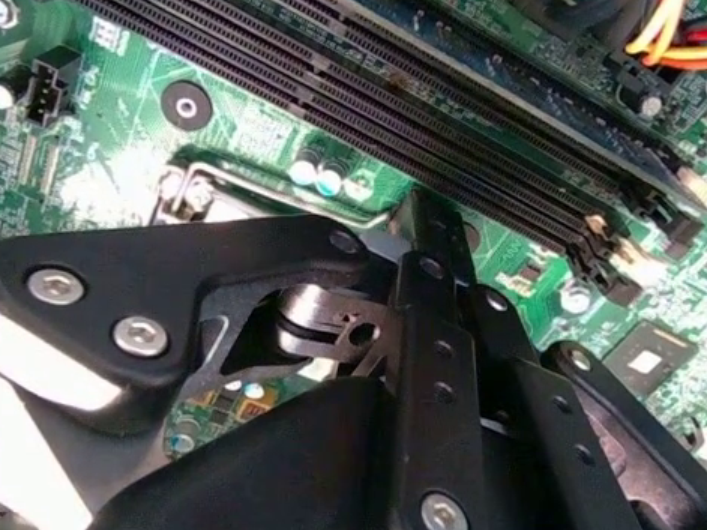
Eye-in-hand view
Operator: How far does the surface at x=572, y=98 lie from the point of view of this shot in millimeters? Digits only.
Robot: 128
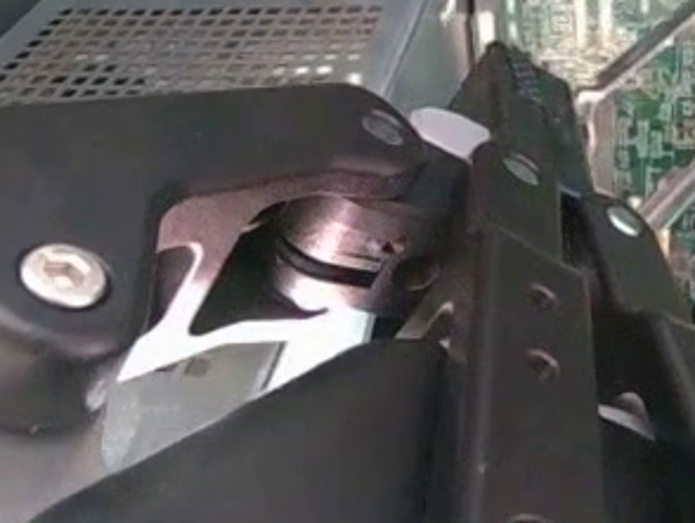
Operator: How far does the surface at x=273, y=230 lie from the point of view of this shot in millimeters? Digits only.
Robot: 116
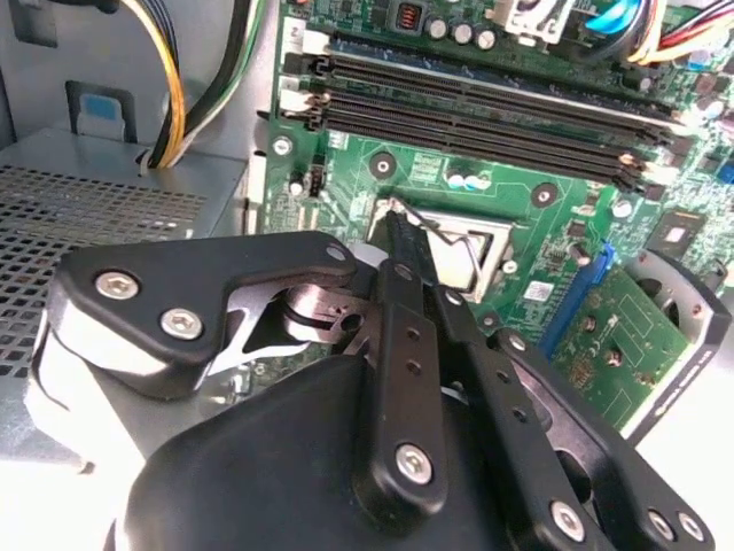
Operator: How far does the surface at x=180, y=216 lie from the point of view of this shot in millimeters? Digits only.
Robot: 155
